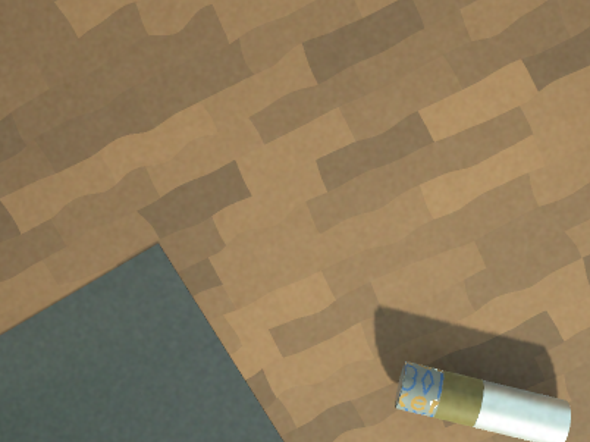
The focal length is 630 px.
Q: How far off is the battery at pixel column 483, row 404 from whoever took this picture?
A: 22.1 centimetres.
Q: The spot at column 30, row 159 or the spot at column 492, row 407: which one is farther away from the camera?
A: The spot at column 30, row 159.
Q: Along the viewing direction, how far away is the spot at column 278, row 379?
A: 25.2 centimetres.
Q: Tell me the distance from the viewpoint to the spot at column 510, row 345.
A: 23.5 centimetres.
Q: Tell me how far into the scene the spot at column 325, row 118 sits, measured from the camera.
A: 23.7 centimetres.
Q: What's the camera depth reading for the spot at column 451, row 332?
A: 23.8 centimetres.
